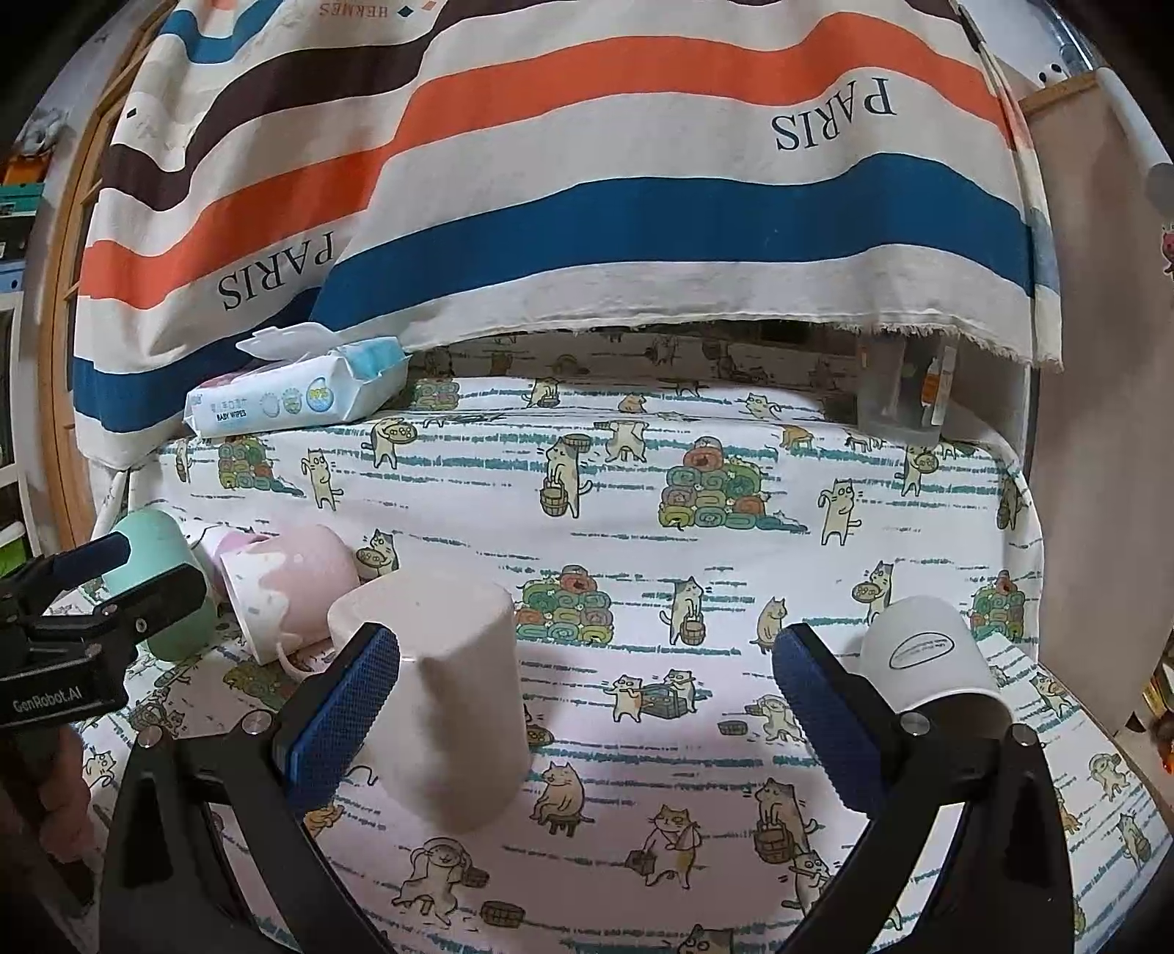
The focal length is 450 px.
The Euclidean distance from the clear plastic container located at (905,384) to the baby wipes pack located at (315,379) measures 17.0 inches.
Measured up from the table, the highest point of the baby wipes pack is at 9.0 inches.
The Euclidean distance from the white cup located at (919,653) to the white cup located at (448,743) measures 8.5 inches.
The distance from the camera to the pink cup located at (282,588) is 9.3 inches.
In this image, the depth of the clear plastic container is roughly 10.0 inches.
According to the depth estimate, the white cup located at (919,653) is 6.5 inches from the camera.
